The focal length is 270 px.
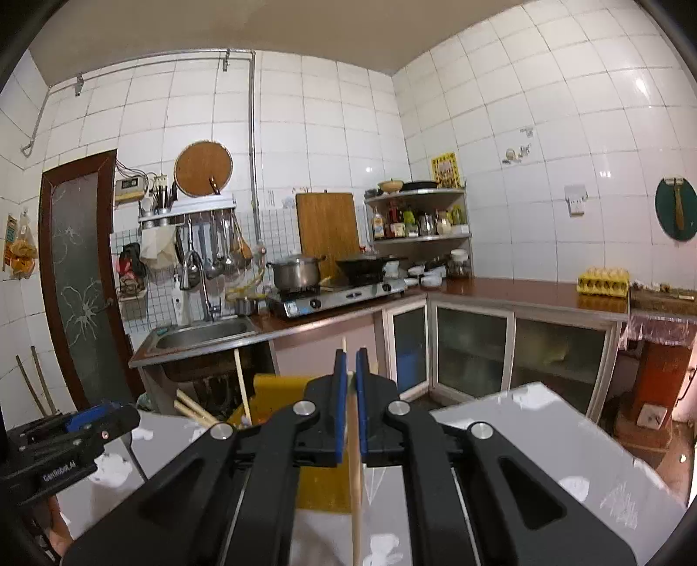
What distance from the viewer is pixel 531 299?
102.0 centimetres

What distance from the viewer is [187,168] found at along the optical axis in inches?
50.28

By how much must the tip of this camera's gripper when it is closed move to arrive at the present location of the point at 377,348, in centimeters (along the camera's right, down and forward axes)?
(14.8, 30.4, 129.2)

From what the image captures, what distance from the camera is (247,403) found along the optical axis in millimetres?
308

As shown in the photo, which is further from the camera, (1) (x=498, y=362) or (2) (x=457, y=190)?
(2) (x=457, y=190)

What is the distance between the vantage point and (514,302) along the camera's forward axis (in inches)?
40.75

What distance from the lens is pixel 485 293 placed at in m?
1.272

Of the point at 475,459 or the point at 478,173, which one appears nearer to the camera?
the point at 475,459

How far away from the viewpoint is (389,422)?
3.02 inches

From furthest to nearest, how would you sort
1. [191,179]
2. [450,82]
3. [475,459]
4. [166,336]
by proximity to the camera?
[450,82] → [191,179] → [166,336] → [475,459]

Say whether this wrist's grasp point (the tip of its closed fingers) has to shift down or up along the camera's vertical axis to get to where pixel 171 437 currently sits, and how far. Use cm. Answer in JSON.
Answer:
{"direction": "down", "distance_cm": 25.6}

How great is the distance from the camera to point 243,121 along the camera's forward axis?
1.433 meters

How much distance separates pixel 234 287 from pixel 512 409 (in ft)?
4.818

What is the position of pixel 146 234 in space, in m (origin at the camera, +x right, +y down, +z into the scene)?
(-1.061, -0.269, 1.089)

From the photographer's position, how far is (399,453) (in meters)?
0.067

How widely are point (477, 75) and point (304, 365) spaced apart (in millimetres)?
2214

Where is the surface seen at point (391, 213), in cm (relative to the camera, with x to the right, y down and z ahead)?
(30.6, -51.8, 187.4)

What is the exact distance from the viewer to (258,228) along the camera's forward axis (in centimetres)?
154.1

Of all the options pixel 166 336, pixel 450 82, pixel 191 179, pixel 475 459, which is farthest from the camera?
pixel 450 82

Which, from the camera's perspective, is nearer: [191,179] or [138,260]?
[138,260]

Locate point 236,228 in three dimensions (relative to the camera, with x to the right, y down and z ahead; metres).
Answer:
(-0.662, -0.337, 1.452)

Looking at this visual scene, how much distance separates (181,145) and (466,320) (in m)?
1.956

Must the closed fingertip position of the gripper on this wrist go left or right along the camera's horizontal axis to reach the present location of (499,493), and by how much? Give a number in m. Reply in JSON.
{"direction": "right", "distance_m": 0.034}

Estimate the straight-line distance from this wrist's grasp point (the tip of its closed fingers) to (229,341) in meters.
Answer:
0.989

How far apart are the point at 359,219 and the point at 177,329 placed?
55.86 inches

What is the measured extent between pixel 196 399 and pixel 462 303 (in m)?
1.674

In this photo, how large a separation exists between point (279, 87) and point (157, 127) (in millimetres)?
913
